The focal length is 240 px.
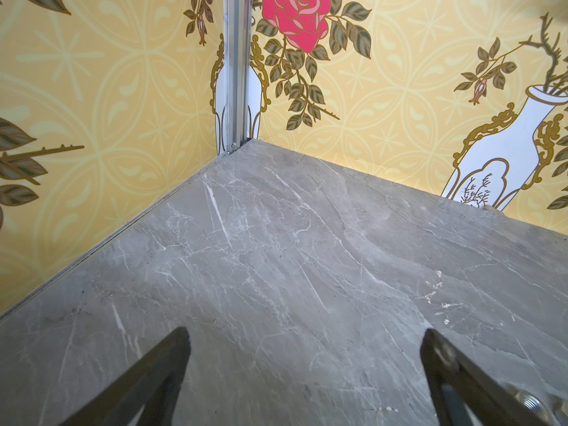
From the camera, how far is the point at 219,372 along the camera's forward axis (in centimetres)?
19.0

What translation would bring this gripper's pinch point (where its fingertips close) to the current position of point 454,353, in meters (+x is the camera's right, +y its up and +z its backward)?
(0.048, 0.006, 0.023)

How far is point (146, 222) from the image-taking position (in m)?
0.300

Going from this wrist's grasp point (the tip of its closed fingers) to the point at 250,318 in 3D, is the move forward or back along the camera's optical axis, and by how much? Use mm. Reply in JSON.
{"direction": "forward", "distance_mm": 128}

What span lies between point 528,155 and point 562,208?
13.7cm

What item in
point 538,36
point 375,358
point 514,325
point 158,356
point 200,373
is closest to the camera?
point 158,356

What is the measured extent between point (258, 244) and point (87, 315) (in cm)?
16.2

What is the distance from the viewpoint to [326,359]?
204 millimetres

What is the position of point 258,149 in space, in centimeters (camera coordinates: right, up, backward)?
(-5.0, 12.2, -49.3)

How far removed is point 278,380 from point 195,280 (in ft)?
0.390

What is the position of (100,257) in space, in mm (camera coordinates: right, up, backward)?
(-184, -42, -256)

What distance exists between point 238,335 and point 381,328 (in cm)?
13.7

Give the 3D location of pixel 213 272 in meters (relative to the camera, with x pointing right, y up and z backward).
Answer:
(-0.073, -0.058, -0.258)

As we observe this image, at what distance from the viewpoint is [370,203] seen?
0.399 meters

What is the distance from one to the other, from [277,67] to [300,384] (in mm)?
487

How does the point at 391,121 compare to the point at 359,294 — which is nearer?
the point at 359,294

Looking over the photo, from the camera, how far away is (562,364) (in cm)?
22.3

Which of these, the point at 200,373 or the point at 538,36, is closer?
the point at 200,373

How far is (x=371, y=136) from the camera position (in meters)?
0.474

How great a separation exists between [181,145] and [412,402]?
43.6cm

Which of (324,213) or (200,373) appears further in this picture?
(324,213)

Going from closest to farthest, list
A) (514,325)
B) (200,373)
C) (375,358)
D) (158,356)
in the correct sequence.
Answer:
1. (158,356)
2. (200,373)
3. (375,358)
4. (514,325)

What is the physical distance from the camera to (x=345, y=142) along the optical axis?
49.6 cm

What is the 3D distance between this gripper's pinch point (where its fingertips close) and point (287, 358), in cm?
12.4

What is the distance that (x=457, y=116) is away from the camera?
409 mm

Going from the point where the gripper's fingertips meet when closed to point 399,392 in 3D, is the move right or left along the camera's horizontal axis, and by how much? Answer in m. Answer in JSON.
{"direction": "right", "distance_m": 0.087}

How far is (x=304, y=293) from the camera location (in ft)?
0.822
